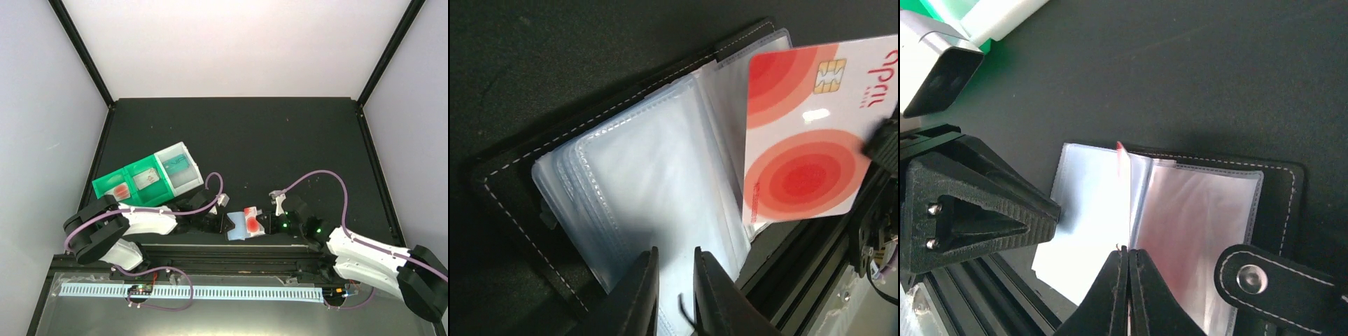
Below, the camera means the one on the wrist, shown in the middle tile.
Looking through the wrist camera, the vertical separation between the gripper's forward line and the credit card seen at [803, 132] is 1.5 inches up.
Relative to the jaws, the side-to-side position of the credit card seen at [803, 132] is 1.9 inches to the right.
The approach depth from the fingertips to the credit card seen at [803, 132] is about 1.2 inches.
Measured sideways from the fingers, the position of the card holder seen at [654, 183] is 0.3 inches to the left.
